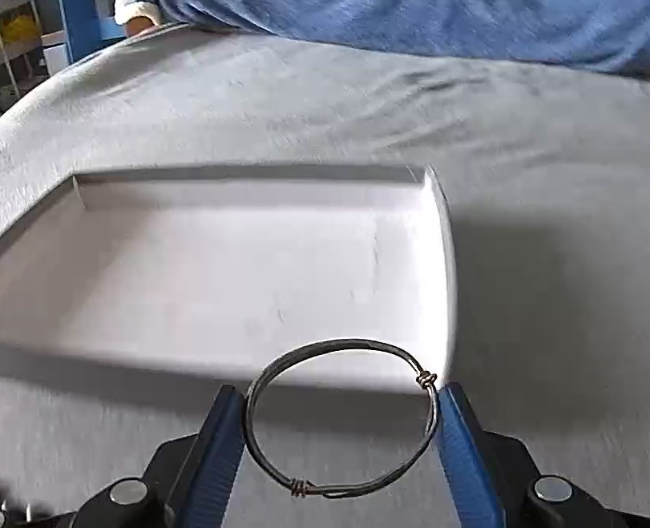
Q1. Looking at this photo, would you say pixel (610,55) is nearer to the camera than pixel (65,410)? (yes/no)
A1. No

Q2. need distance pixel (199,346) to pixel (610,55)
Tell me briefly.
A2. Around 0.849m.

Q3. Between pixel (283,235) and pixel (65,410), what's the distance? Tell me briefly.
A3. About 0.181m.

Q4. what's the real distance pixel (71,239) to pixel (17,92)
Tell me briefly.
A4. Around 2.029m, point to point.

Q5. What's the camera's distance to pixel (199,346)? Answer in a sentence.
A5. That's 0.256m.

